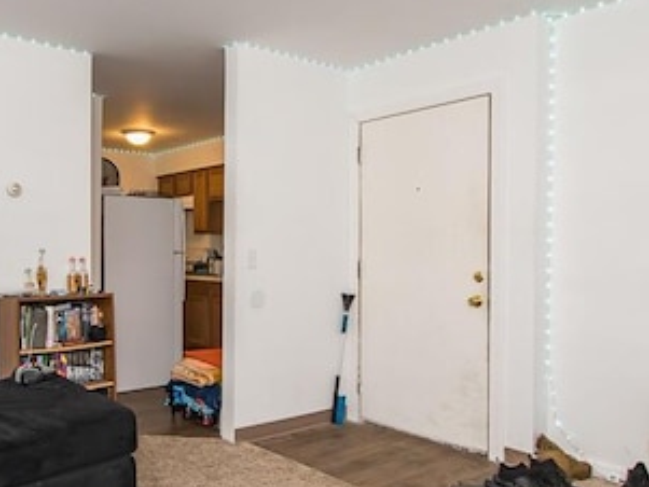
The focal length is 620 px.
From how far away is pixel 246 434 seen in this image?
4011mm

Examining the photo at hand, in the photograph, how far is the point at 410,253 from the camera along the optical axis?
14.3 ft

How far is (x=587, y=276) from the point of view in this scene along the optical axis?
3.74 meters

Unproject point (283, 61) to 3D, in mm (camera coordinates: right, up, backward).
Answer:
(-305, 1238, -4289)

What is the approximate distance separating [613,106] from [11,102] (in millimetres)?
3441

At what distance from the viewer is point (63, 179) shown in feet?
12.8

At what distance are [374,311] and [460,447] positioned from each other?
3.39ft

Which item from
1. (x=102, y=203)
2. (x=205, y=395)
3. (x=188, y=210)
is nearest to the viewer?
(x=205, y=395)

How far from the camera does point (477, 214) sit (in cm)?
404

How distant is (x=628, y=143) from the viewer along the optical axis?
3614mm

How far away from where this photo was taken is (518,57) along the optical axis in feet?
12.7

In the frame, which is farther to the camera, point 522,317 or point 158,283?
point 158,283

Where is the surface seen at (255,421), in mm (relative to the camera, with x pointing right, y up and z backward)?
(-471, -1169, -4066)

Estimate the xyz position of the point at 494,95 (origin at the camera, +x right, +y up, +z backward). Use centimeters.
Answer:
(96, 87, -395)

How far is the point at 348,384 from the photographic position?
464 cm

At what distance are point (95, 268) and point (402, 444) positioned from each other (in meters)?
2.51

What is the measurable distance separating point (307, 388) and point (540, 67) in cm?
246

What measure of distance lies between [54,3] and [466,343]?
3.12m

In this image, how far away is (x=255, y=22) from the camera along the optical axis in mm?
3651

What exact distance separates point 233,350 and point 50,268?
1.31 m

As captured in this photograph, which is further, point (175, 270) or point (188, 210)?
point (188, 210)

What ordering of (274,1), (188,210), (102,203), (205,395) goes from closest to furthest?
(274,1)
(205,395)
(102,203)
(188,210)

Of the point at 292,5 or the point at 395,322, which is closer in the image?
the point at 292,5
